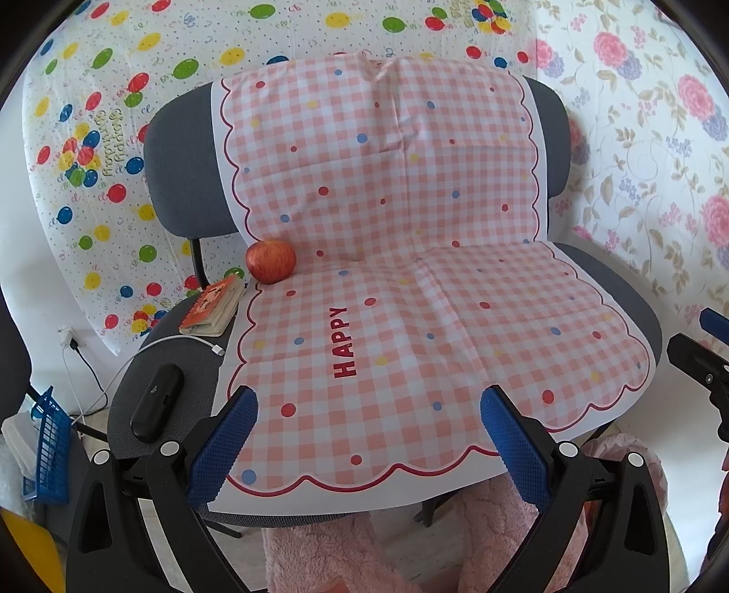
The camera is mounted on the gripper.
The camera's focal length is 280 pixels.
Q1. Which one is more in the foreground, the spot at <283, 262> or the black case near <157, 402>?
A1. black case near <157, 402>

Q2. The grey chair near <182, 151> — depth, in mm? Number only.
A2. 324

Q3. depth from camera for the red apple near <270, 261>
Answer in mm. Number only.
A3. 405

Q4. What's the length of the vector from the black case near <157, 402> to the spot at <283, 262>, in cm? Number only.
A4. 27.2

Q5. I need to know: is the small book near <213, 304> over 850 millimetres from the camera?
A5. No.

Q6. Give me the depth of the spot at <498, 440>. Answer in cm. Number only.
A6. 9.0

